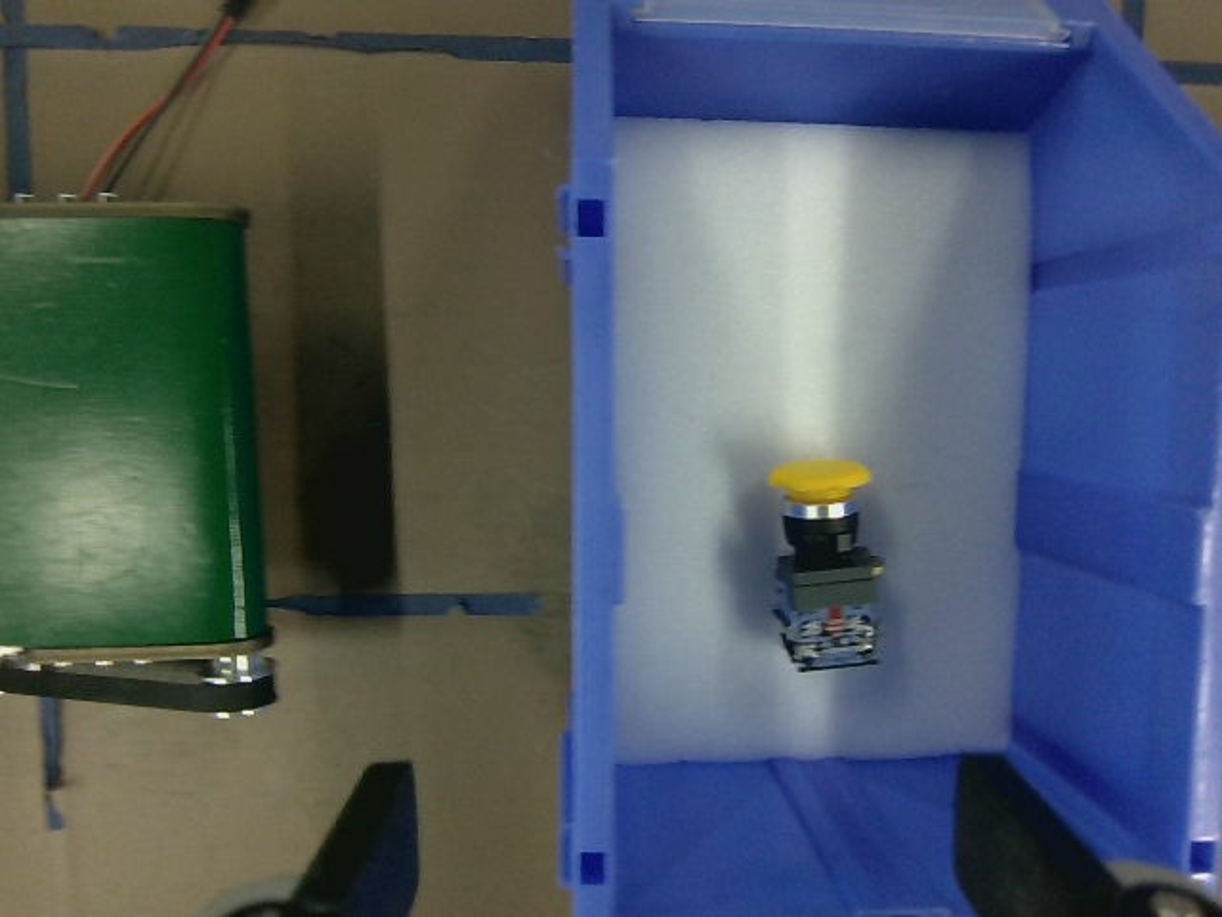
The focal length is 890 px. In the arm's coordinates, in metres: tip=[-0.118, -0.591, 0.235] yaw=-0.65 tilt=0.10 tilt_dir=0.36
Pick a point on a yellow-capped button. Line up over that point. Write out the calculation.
Yellow-capped button: at (825, 478)
Where the gripper would land: (618, 585)
Error right in the picture ~ 0.081 m
Error up in the picture ~ 0.044 m
Picture right, in the arm's axes = (cos(yaw), sin(yaw)) = (cos(-0.65), sin(-0.65)) = (0.796, -0.605)
Picture up, in the arm's axes = (-sin(yaw), cos(yaw)) = (0.605, 0.796)
Move = error right * picture right + error up * picture up = 0.081 * (0.796, -0.605) + 0.044 * (0.605, 0.796) = (0.091, -0.014) m
Goal = tip + move = (-0.118, -0.591) + (0.091, -0.014) = (-0.027, -0.605) m
Distance to move = sqrt(0.091**2 + (-0.014)**2) = 0.092 m
Already lined up (within 0.02 m)? 0.092 >= 0.02, so no
